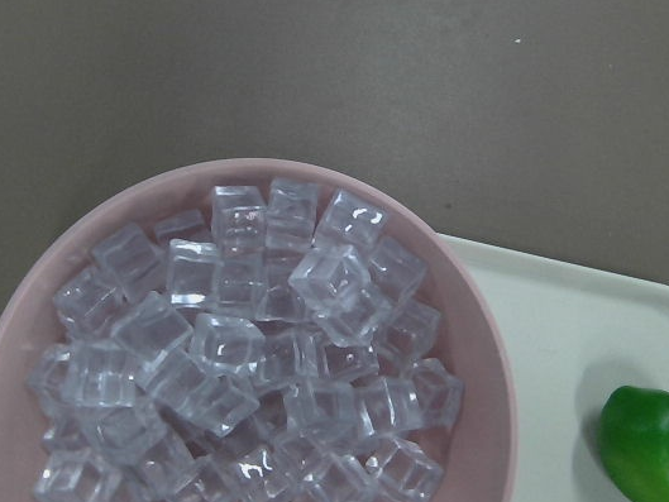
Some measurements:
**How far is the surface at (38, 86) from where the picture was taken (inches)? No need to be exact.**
13 in.

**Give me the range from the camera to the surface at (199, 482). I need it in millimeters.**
Around 257 mm.

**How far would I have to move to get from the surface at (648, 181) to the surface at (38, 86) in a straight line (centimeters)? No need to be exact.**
approx 37 cm

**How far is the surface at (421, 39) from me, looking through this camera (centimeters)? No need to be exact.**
Its depth is about 37 cm.

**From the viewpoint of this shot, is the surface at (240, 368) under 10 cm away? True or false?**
False.

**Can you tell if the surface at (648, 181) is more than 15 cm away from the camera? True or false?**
True.

